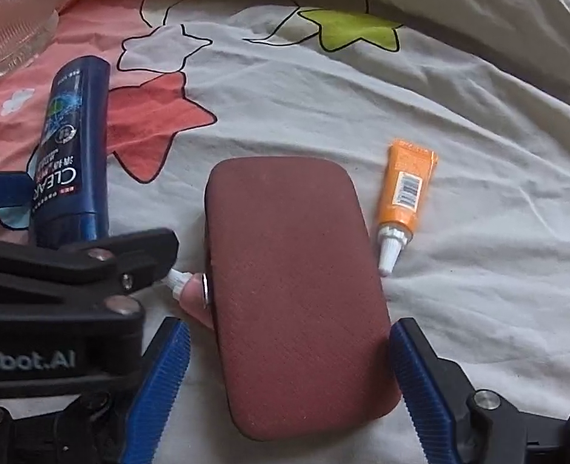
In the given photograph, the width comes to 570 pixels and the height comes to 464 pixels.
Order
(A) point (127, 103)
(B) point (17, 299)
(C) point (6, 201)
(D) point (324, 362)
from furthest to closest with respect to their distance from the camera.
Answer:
(A) point (127, 103) > (C) point (6, 201) > (D) point (324, 362) > (B) point (17, 299)

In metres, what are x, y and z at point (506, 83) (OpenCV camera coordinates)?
(0.127, -0.085, 0.174)

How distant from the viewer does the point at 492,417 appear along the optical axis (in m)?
0.065

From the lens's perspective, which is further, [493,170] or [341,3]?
[341,3]

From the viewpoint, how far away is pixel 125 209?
0.525ft

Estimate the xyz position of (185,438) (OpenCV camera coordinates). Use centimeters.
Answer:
(-3.6, 7.4, 11.7)

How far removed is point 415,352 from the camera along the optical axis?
9.5cm

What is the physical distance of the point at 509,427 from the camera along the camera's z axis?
6.2cm

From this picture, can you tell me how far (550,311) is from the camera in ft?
0.424

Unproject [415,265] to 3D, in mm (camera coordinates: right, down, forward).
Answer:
(52, 13, 142)

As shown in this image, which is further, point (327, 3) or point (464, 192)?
point (327, 3)

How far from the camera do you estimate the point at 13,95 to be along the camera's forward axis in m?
0.205

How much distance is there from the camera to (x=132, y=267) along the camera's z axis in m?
0.096

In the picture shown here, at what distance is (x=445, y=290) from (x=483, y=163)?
74 millimetres

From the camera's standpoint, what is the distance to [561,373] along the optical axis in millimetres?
116

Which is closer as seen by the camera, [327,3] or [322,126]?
[322,126]

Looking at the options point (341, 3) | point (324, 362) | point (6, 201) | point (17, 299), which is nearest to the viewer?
point (17, 299)

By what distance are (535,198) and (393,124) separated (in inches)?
3.24

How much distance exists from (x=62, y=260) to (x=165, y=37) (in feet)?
0.660

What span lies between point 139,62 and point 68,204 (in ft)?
0.418

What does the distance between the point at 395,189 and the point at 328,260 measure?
0.047 m

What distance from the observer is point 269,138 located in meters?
0.174

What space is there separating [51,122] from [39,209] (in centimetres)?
5.3
